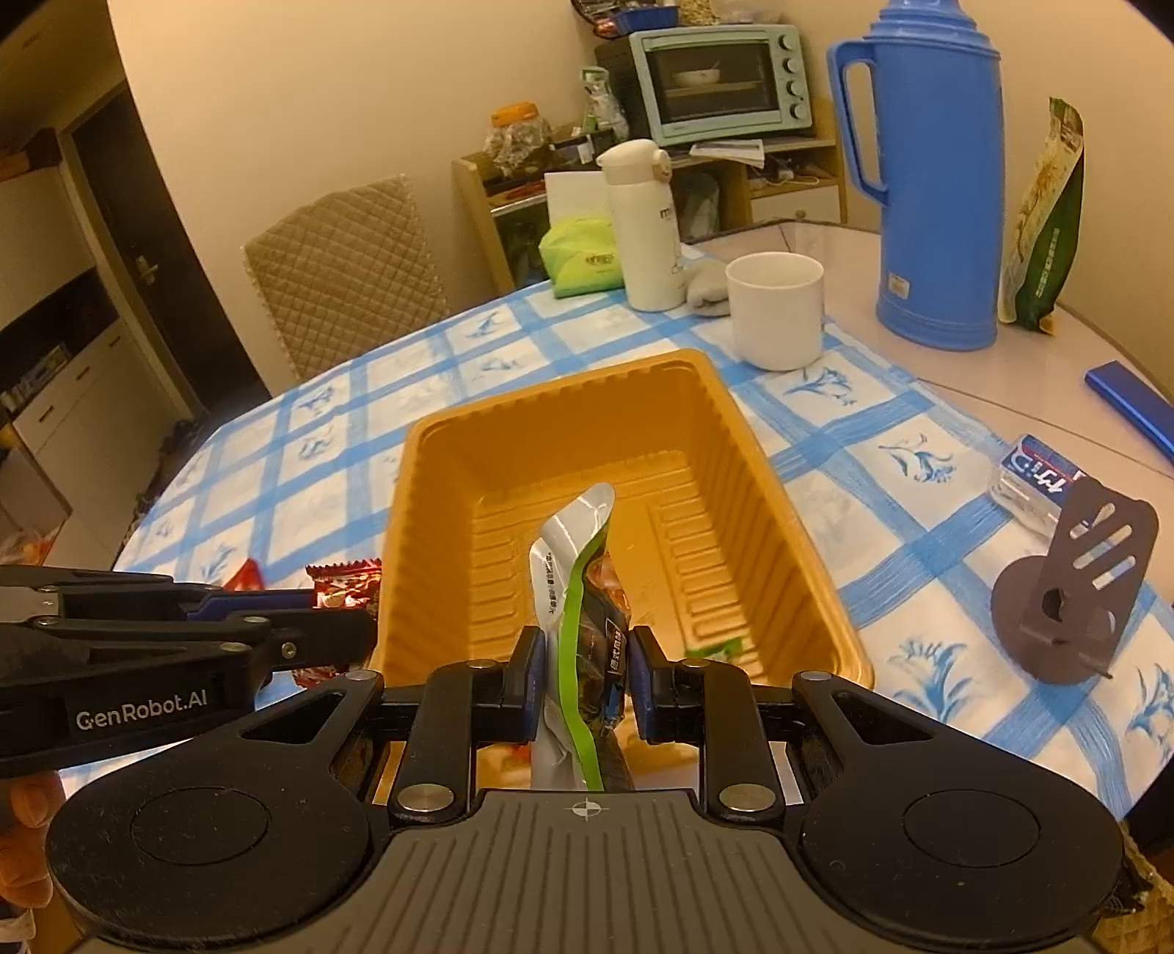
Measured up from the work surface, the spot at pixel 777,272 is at 6.9 centimetres.
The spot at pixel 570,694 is 15.3 centimetres above the work surface.
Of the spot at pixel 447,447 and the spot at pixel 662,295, the spot at pixel 662,295 is lower.
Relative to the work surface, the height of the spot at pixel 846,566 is 0.0 centimetres.
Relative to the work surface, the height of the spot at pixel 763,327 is 4.4 centimetres.
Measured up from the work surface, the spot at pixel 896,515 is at 0.0 centimetres.
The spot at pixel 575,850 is 19.8 centimetres above the work surface.
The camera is 25.6 centimetres above the work surface.
